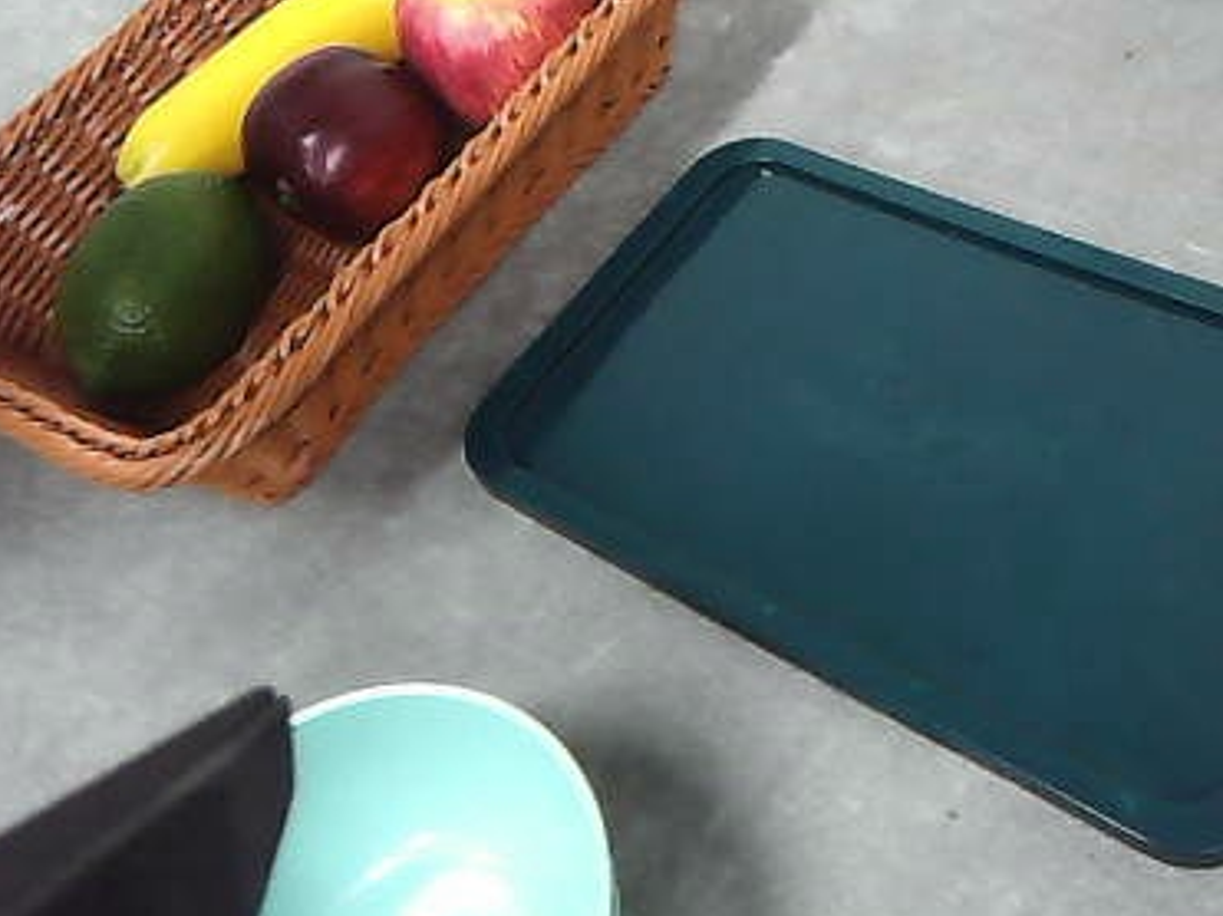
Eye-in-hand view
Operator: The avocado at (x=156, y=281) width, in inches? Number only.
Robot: 3.2
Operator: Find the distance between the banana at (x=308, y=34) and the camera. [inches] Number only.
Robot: 21.5
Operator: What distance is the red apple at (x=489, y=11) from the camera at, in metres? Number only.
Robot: 0.499
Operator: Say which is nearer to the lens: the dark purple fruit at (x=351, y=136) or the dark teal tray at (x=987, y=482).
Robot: dark teal tray
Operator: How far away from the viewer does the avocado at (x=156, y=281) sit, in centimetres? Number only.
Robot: 47.5
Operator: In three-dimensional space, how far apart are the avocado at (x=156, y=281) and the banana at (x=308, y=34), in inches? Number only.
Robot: 4.8
